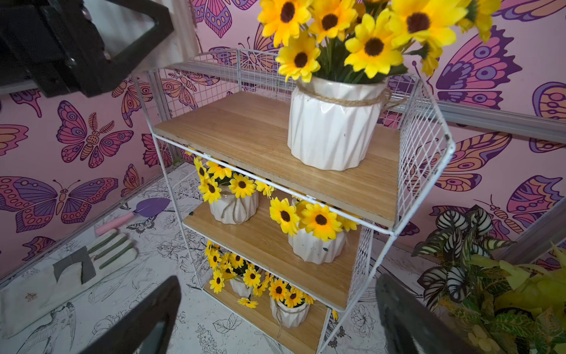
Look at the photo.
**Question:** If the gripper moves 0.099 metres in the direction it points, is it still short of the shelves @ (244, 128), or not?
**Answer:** Yes.

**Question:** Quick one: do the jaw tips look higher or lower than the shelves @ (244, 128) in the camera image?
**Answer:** Lower.

